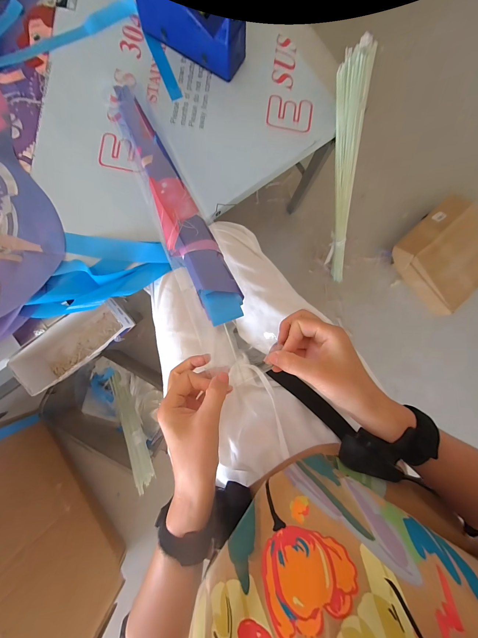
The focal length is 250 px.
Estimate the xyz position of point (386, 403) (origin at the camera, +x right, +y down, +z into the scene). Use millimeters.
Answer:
(145, 83, 249)

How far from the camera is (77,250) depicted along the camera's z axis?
49.9cm

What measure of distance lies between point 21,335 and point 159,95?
1.813ft

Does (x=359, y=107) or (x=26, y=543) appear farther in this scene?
(x=26, y=543)

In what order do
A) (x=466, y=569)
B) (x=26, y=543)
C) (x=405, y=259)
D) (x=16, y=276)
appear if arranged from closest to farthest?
(x=466, y=569) → (x=16, y=276) → (x=26, y=543) → (x=405, y=259)

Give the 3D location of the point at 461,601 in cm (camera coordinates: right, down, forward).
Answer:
(13.1, 16.6, 15.0)

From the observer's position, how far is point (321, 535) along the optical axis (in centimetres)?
22.0

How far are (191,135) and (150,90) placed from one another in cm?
12.4

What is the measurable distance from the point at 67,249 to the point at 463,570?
0.649 m

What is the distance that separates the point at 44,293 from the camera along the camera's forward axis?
1.552ft

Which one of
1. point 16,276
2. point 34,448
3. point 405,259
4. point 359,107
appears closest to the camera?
point 16,276

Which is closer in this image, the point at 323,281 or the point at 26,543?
the point at 26,543

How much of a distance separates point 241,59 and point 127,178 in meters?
0.335

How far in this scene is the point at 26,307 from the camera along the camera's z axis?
18.03 inches

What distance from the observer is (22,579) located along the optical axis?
1.897ft

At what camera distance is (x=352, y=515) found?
212mm

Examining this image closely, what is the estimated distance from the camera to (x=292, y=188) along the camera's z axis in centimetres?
102.7

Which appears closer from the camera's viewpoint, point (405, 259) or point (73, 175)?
point (73, 175)

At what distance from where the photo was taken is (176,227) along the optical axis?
35.9cm

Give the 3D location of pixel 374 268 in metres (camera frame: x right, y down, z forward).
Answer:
(0.544, -0.204, 1.018)

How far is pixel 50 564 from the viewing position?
0.640 metres

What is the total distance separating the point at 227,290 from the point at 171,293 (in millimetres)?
194

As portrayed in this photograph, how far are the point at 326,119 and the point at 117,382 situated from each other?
35.99 inches
